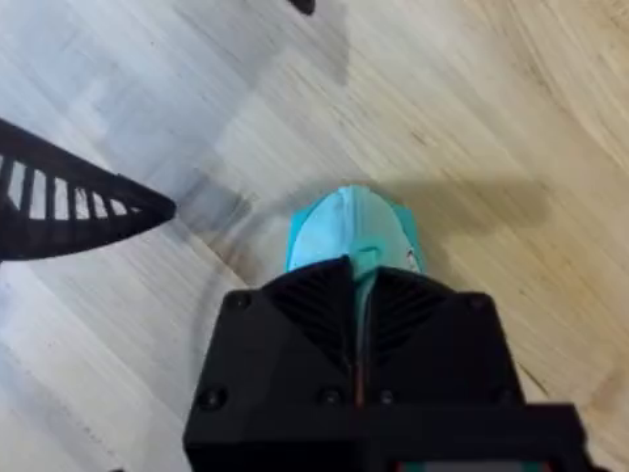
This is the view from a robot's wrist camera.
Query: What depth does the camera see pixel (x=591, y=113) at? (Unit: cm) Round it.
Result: 30 centimeters
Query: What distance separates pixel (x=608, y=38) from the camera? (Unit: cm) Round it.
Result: 30 centimeters
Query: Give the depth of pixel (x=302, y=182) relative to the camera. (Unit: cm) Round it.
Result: 31 centimeters
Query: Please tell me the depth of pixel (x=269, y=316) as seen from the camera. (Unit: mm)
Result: 136 millimeters
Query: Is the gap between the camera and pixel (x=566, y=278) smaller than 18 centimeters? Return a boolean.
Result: false
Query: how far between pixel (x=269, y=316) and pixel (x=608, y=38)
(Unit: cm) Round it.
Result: 30 centimeters
